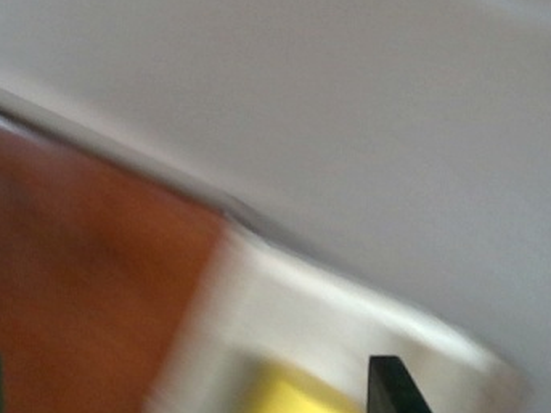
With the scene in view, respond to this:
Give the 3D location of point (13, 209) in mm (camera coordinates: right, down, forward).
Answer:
(-109, 1, 252)

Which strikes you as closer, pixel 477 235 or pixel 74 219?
pixel 74 219

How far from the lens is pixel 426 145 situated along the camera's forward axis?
1.619 feet

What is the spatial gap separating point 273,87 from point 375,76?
8.0 centimetres

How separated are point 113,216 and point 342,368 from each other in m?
0.29

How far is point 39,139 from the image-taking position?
252 mm

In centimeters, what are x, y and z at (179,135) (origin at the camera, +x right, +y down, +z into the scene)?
(-7.4, -5.4, 46.8)

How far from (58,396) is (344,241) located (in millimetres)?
275

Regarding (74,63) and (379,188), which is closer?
(74,63)

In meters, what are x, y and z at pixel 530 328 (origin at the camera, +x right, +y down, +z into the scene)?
(0.200, 0.095, 0.516)

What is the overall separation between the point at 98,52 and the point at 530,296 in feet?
1.27

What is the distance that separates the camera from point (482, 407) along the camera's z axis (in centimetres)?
51.6

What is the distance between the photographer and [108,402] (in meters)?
0.27

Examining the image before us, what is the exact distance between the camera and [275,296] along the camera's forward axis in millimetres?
486

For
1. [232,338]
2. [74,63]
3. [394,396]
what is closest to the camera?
[394,396]

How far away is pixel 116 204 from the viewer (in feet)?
0.85

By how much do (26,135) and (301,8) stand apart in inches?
11.10

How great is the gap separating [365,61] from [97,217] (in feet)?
0.96

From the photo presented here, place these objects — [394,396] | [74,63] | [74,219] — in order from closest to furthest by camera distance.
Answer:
[394,396] → [74,219] → [74,63]

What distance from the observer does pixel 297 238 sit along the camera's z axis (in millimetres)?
485

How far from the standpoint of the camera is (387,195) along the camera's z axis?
19.39 inches

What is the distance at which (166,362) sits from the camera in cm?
26.6

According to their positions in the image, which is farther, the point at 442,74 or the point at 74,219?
the point at 442,74
